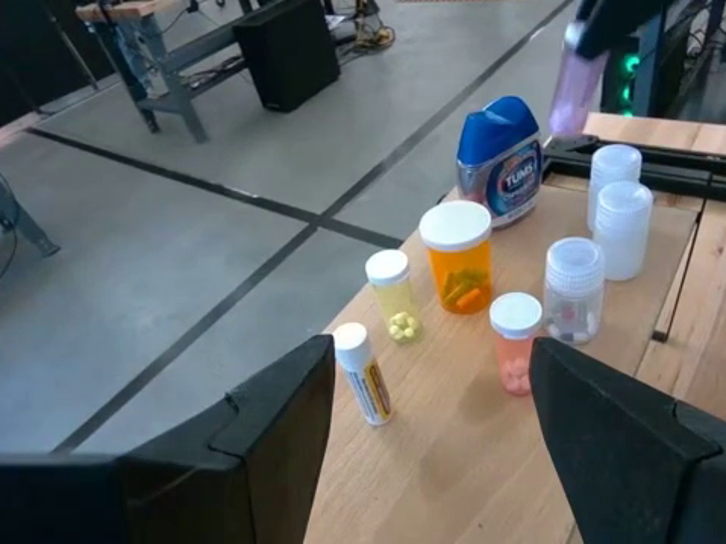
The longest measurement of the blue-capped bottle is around four inches.
